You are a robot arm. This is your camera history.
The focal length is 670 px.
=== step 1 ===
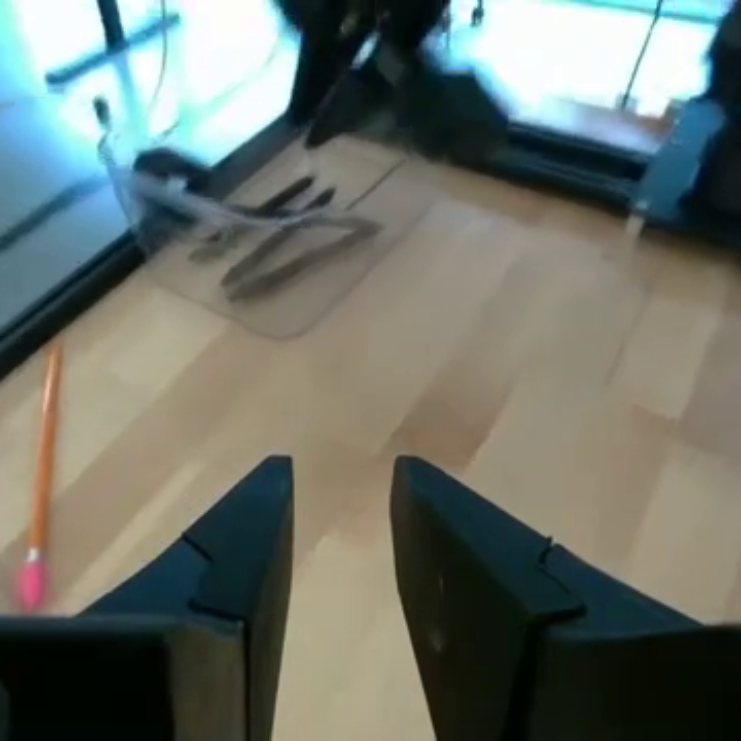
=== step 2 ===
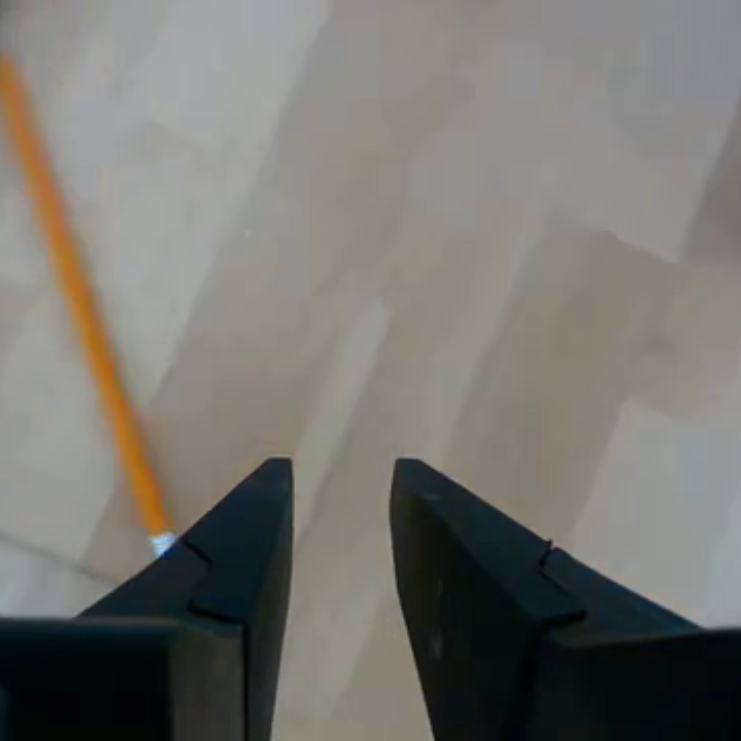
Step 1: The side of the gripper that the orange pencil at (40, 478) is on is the left.
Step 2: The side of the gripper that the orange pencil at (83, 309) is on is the left.
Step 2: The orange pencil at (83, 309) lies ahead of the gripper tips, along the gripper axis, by 10.6 centimetres.
